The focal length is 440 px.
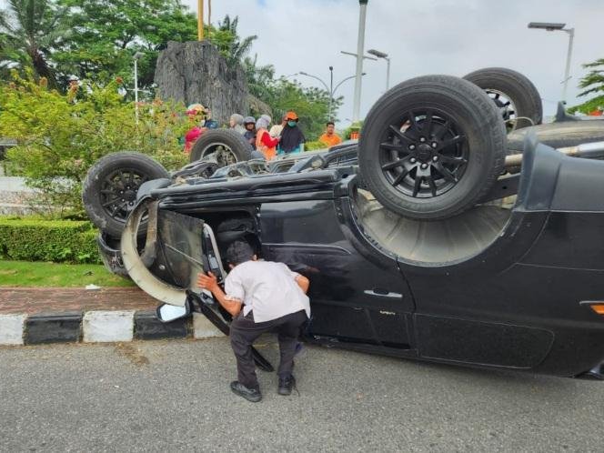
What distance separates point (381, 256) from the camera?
265 centimetres

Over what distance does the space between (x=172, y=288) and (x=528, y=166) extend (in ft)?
9.42

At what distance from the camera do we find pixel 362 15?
12120mm

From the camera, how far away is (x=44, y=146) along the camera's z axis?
6629 mm

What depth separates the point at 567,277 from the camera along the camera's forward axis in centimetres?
223

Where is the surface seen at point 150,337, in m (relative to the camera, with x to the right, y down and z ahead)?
(-1.28, 0.93, 3.72)

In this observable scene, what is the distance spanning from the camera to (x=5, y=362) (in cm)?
328

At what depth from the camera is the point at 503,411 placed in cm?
266

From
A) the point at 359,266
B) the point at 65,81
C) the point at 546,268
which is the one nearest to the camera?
the point at 546,268

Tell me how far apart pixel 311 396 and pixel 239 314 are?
0.71 meters

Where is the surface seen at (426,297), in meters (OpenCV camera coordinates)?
(0.74, 0.42, 2.61)

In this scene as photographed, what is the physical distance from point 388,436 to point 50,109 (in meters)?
6.39

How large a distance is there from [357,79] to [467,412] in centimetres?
1191

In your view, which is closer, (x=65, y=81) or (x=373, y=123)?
(x=373, y=123)

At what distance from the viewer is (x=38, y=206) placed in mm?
7310

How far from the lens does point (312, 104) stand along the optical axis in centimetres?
4837

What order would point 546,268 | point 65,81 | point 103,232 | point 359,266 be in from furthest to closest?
point 65,81 → point 103,232 → point 359,266 → point 546,268

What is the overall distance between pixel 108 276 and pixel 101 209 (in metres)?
1.00

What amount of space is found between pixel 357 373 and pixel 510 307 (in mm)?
1167

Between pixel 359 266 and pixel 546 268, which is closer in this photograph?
pixel 546 268

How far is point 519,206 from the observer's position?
7.31 feet

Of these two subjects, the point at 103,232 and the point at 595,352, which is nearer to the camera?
the point at 595,352

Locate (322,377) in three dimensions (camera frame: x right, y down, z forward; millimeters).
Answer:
(141, 1047, 3041)
